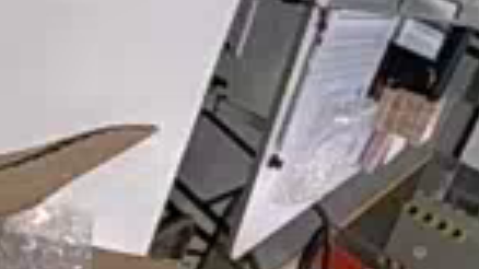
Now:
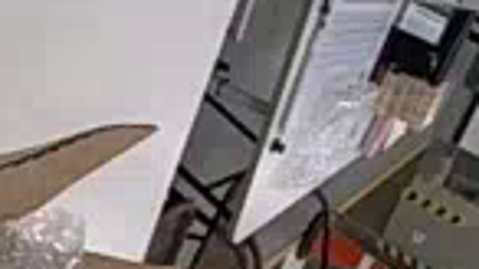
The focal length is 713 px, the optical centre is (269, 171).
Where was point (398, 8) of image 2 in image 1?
[396, 24]
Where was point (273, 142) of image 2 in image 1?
[271, 158]
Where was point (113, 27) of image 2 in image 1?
[107, 46]
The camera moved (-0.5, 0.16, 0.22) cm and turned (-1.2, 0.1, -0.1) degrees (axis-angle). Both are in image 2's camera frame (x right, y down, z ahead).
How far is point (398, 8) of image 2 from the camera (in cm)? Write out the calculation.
Match in image 1: (396, 24)
Lens distortion: small
With the camera's turn undone = (396, 24) rotated by (1.2, -0.1, 0.1) degrees = (396, 9)
Shift in x = 396 - 398 = -2 px, too small to triangulate
Depth ≈ 133.8 cm
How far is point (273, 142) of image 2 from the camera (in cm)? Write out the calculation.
Match in image 1: (271, 158)
Lens distortion: small
With the camera's turn undone = (271, 158) rotated by (1.2, -0.1, 0.1) degrees = (270, 143)
Shift in x = 270 - 273 = -3 px, too small to triangulate
Depth ≈ 112.3 cm
